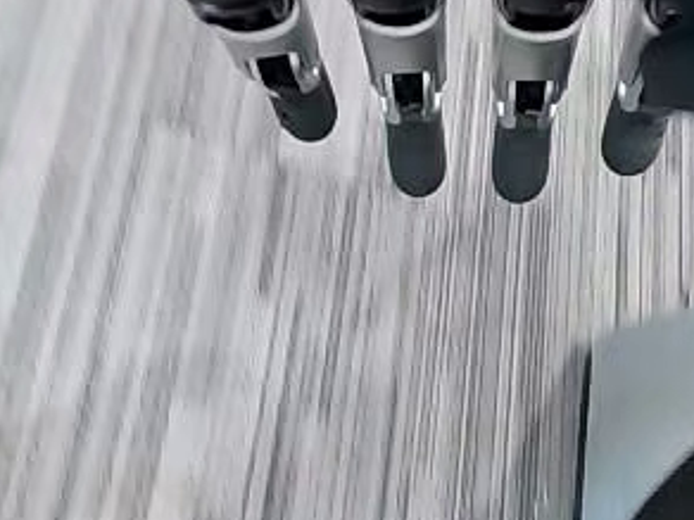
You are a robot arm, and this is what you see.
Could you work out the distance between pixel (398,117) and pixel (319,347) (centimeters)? About 48.3 cm.
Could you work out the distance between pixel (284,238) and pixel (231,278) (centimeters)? About 5.5 cm.
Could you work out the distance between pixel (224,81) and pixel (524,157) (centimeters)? About 52.1 cm.
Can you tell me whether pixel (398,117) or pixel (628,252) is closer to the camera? Pixel (398,117).
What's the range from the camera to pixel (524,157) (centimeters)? About 17.2 cm.
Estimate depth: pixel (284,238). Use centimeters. About 64.5 cm.
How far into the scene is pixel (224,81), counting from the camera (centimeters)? About 65.9 cm.
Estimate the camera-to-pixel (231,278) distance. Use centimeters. About 62.4 cm.
